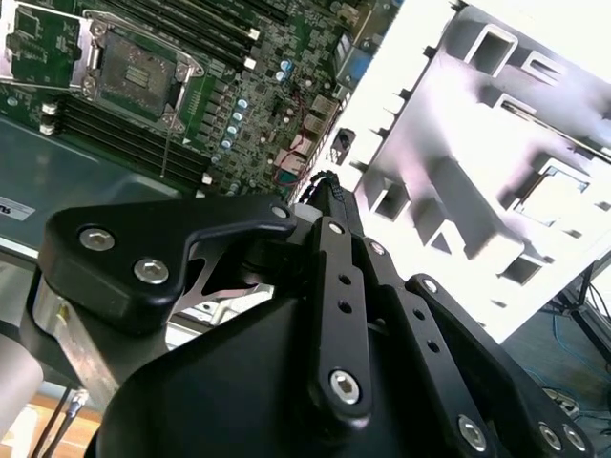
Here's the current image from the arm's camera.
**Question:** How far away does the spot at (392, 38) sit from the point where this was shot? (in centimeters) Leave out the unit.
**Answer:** 16.9

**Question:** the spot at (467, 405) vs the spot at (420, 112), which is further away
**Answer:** spot at (420, 112)

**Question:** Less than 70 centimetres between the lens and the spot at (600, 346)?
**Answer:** Nope

